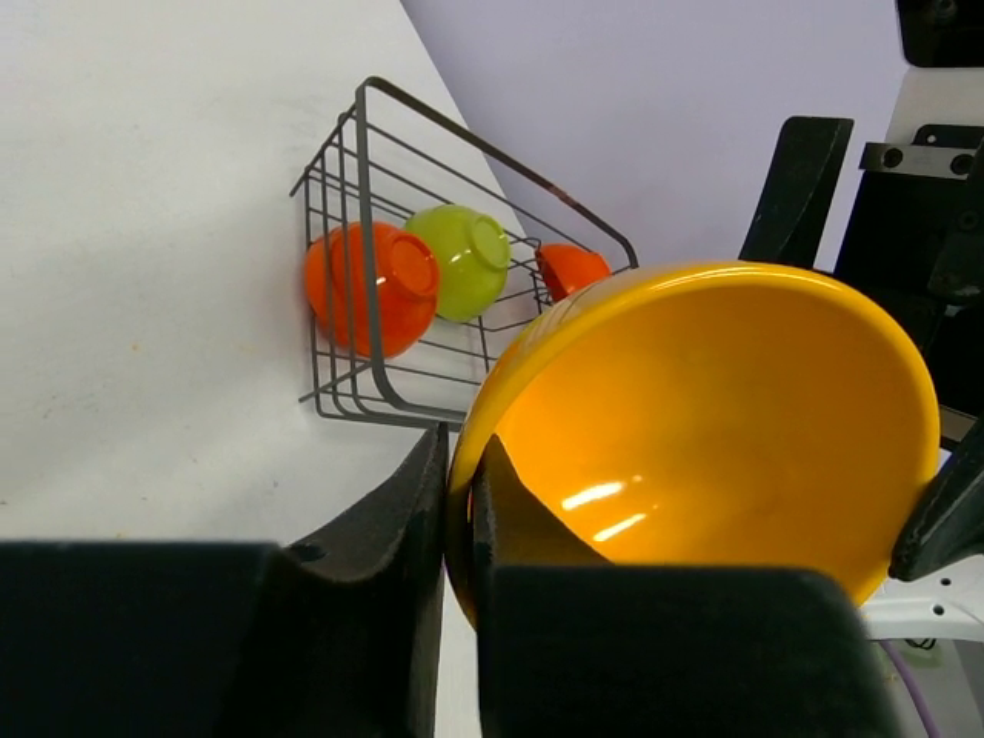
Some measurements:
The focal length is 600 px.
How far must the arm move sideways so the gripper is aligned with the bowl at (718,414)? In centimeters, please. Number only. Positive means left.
-6.9

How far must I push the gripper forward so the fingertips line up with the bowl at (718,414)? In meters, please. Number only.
0.017

